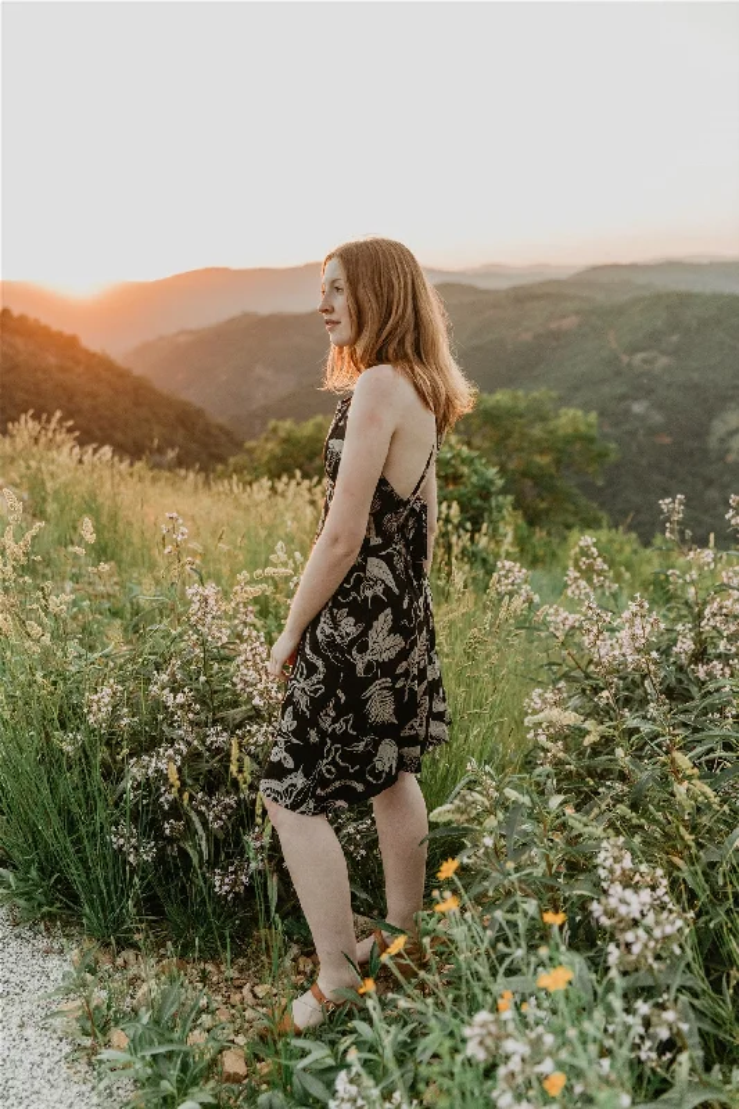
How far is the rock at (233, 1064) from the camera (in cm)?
238.1
